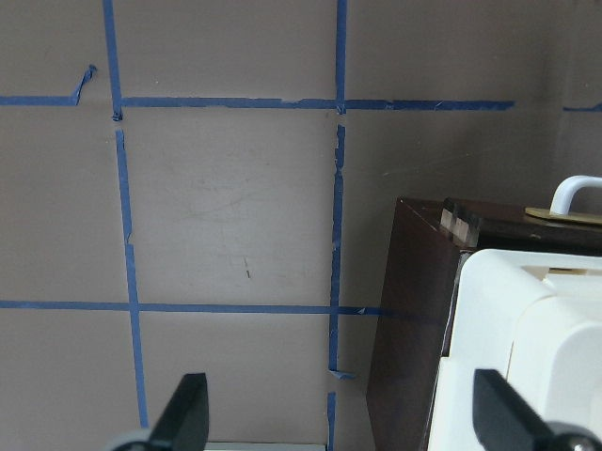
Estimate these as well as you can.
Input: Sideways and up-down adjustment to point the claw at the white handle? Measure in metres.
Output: 0.201 meters right, then 0.070 meters up.
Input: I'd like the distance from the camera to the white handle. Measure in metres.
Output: About 0.346 meters.
